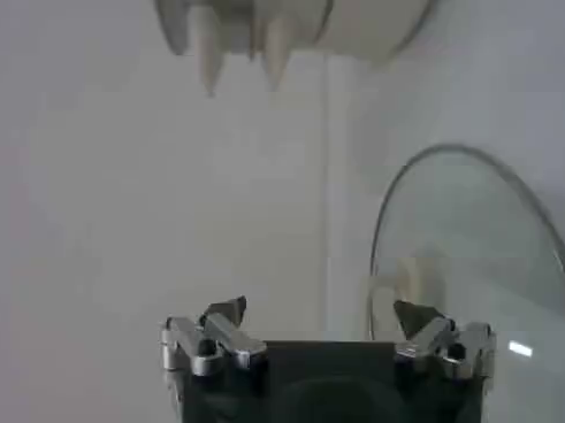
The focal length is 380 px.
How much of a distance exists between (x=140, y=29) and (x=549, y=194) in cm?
60.3

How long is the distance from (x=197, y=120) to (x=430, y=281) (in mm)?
451

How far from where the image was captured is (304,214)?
2.205 feet

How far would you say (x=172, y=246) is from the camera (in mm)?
640

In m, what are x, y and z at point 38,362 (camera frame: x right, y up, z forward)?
(-0.394, -0.245, 0.632)

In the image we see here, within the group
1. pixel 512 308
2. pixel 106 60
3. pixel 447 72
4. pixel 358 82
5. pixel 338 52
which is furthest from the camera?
pixel 106 60

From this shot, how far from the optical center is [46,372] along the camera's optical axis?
635 millimetres

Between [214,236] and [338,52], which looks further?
[214,236]

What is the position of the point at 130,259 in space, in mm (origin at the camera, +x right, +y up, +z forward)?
(-247, -78, 633)

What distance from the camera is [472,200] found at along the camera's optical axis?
0.265m

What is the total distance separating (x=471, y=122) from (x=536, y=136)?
60 millimetres

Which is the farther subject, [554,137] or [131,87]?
[131,87]

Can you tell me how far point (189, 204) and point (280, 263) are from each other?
0.187 meters

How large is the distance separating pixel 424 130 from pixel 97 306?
0.572 meters

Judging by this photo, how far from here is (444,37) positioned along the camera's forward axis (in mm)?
293

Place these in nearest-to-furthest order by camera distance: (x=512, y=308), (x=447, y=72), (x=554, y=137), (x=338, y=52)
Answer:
(x=554, y=137), (x=512, y=308), (x=447, y=72), (x=338, y=52)

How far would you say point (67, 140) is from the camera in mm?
598

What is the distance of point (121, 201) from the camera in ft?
2.035

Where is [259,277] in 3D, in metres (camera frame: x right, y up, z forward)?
(-0.039, -0.116, 0.670)

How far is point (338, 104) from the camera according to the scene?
56.9 centimetres

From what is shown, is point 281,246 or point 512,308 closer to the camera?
point 512,308

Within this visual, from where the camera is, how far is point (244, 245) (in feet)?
2.164

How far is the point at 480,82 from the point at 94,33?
1.859 ft
